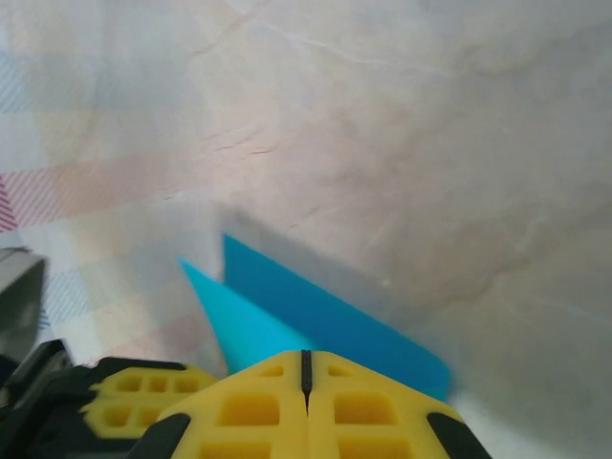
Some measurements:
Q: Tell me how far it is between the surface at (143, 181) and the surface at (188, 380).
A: 9.6 centimetres
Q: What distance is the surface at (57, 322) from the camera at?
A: 51.2 centimetres
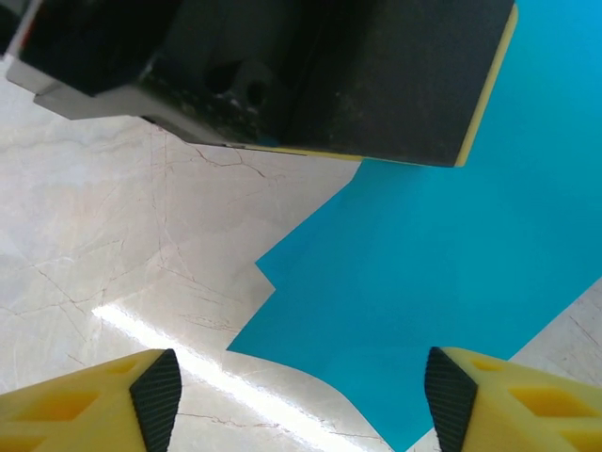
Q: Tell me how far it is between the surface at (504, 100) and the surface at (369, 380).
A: 12.0 centimetres
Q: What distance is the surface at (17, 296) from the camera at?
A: 16.2 centimetres
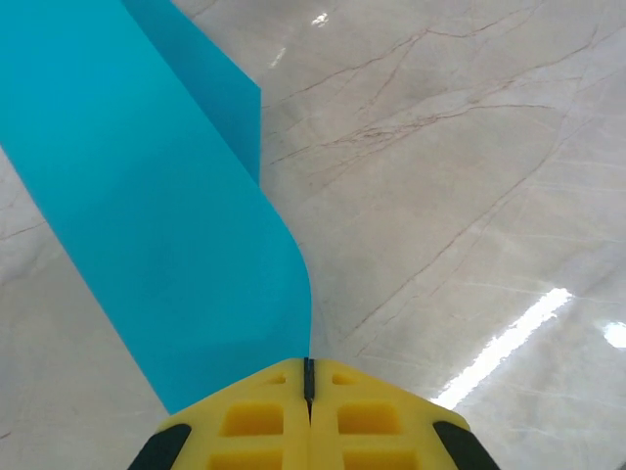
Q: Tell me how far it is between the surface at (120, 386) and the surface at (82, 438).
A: 2.4 centimetres
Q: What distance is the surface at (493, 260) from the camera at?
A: 14.2 centimetres
